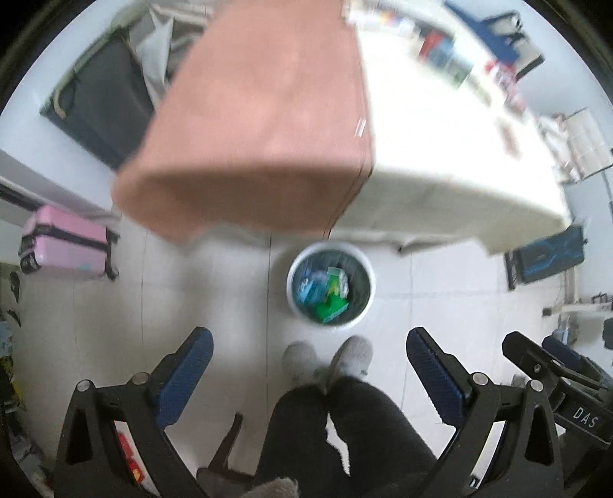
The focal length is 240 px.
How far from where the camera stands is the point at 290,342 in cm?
90.7

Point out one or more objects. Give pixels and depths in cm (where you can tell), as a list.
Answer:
- pinkish-brown cloth (261, 126): 26.3 cm
- round bin (295, 303): 71.1 cm
- pink suitcase (65, 249)

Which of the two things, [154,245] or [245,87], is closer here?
[245,87]

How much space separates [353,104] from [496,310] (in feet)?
4.288

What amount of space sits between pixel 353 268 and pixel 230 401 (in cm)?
76.7

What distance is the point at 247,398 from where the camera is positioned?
856mm

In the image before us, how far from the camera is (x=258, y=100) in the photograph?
0.270 metres

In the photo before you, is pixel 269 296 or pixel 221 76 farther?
pixel 269 296

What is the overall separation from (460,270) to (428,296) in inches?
9.48

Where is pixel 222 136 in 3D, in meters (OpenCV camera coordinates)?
(-0.110, -0.159, 0.260)

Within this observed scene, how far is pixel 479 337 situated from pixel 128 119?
6.600 ft

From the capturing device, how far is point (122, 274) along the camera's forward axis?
2.948ft

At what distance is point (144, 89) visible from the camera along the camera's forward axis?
648 mm

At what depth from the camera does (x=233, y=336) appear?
35.31 inches

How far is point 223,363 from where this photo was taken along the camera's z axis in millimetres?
875

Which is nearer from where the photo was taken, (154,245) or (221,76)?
(221,76)

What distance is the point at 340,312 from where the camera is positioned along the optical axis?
732 mm

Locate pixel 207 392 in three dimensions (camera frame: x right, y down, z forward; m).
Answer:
(-0.436, 0.584, 0.848)
